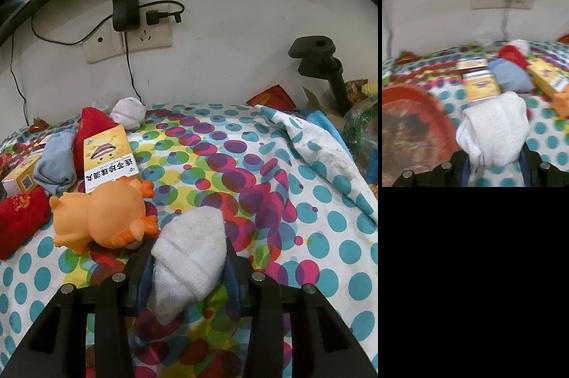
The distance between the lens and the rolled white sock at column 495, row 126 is 96 mm.
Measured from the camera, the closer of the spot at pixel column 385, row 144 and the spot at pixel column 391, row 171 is the spot at pixel column 391, row 171.
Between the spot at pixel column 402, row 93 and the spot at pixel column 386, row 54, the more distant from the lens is the spot at pixel column 386, row 54.
